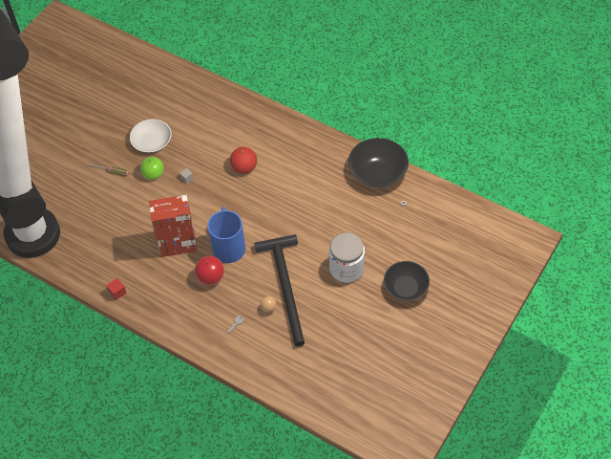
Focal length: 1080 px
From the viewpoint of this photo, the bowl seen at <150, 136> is 9.9 feet away.
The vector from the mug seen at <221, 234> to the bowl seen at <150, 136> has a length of 1.3 feet.
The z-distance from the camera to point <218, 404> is 11.0 feet.
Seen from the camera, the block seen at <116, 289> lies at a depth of 8.9 feet.
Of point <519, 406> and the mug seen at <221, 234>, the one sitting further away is point <519, 406>.
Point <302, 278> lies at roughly 9.0 feet from the camera.
